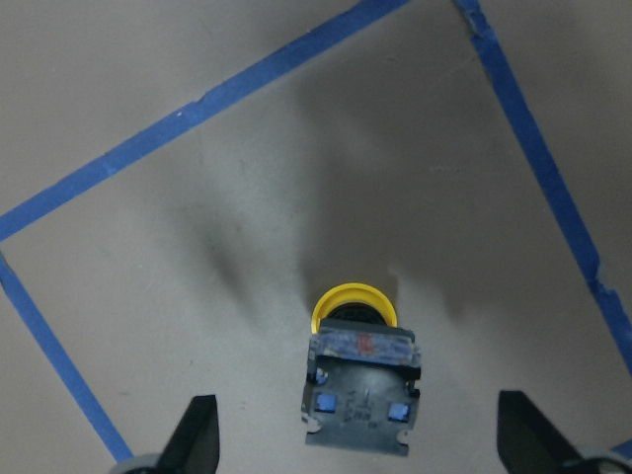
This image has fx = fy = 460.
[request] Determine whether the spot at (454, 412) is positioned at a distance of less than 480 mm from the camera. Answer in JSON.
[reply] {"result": true}
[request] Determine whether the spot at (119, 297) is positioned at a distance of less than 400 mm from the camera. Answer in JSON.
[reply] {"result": true}
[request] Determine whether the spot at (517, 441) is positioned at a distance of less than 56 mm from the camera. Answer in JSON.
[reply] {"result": false}
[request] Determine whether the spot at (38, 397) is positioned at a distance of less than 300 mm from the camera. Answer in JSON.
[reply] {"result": true}
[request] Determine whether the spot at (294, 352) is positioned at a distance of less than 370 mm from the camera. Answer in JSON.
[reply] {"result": true}
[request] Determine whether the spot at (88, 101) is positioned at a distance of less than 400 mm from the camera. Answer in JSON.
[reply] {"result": true}
